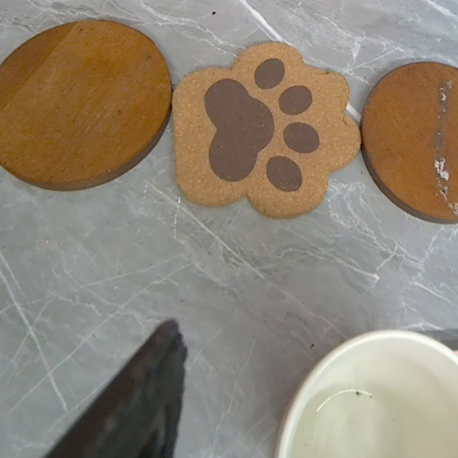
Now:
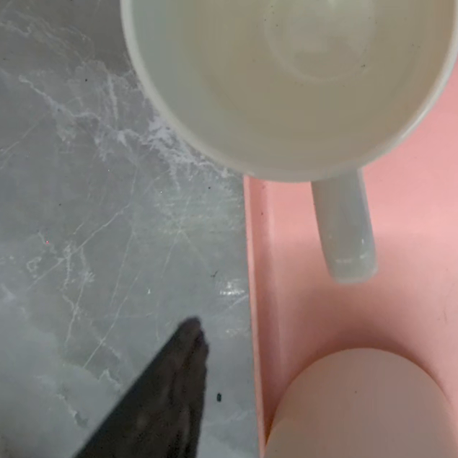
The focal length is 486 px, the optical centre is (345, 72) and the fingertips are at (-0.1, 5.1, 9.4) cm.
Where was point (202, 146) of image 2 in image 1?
out of view
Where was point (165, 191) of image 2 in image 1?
out of view
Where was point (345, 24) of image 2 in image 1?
[376, 444]
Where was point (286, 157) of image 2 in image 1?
out of view
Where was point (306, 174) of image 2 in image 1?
out of view
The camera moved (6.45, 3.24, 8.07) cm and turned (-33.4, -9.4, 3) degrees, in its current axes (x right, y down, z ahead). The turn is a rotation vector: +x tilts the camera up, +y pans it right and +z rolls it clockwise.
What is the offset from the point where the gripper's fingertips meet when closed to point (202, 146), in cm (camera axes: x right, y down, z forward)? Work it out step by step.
In image 1: out of view, so can't triangulate
Estimated depth: about 11.7 cm
Right of the camera = (x - centre x) * depth / focal length = (202 - 345) * 11.7 / 486 = -3.4 cm
Down from the camera = (y - centre y) * depth / focal length = (146 - 72) * 11.7 / 486 = 1.8 cm
Offset = (right, down, depth) - fingertips = (-3.4, 1.8, 11.7) - (-0.1, 5.1, 9.4) = (-3.3, -3.3, 2.3) cm
Is that point where the fingertips would close? no
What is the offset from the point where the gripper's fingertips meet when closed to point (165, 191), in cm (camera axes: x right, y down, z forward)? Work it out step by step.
In image 1: out of view, so can't triangulate
Estimated depth: about 22.3 cm
Right of the camera: about -8.2 cm
Down from the camera: about 5.1 cm
Offset = (right, down, depth) - fingertips = (-8.2, 5.1, 22.3) - (-0.1, 5.1, 9.4) = (-8.1, 0.0, 12.9) cm
Is that point where the fingertips would close? no
